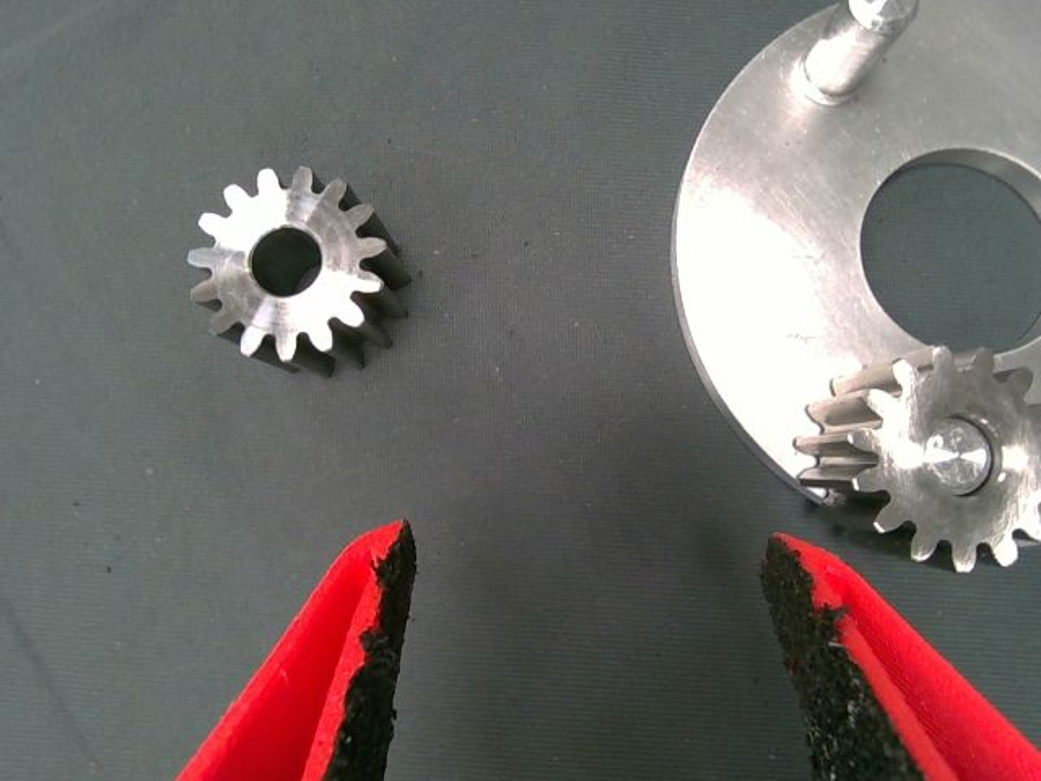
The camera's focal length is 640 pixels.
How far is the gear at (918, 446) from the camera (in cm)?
12.3
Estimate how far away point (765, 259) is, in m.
0.147
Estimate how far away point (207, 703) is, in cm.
14.3
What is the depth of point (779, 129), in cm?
15.1
